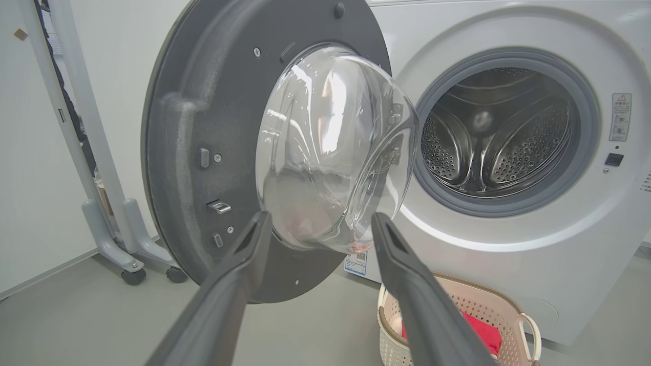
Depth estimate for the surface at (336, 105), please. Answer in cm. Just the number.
27.8
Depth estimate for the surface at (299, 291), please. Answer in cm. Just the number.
36.8
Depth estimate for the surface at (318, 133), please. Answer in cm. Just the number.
26.5
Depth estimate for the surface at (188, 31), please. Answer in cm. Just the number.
19.9
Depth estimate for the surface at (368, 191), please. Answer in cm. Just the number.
33.2
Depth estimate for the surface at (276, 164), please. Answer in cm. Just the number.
25.8
